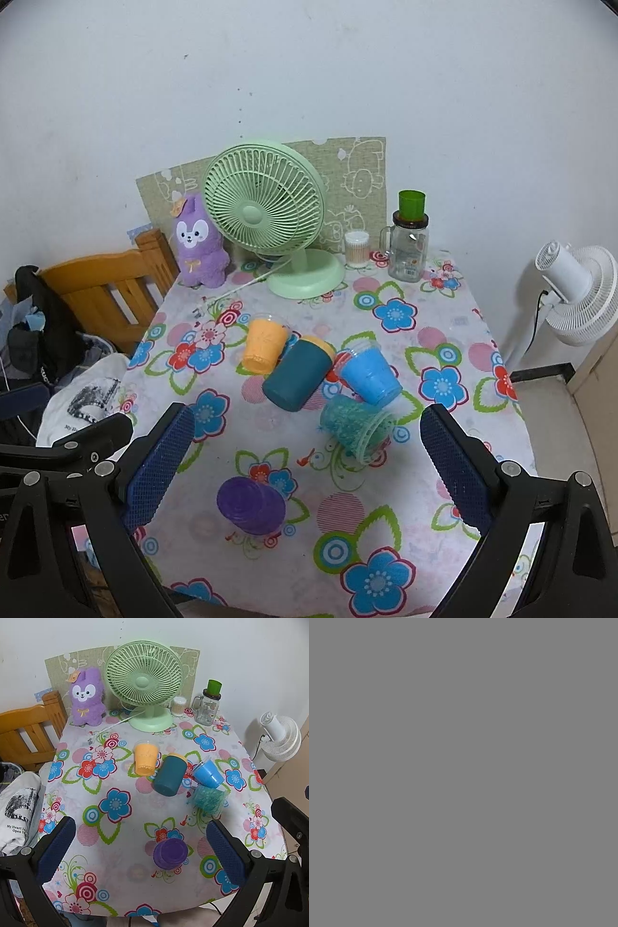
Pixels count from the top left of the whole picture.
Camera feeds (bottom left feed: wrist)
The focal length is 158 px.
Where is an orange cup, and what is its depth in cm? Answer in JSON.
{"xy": [145, 759], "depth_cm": 41.2}
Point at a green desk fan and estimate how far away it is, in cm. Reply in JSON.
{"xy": [143, 681], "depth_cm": 35.7}
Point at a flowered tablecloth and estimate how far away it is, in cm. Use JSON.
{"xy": [112, 863], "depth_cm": 31.0}
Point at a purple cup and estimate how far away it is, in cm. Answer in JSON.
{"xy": [170, 852], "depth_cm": 25.5}
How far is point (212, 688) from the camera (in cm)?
46.4
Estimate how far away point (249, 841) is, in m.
0.322
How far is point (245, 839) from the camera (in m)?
0.327
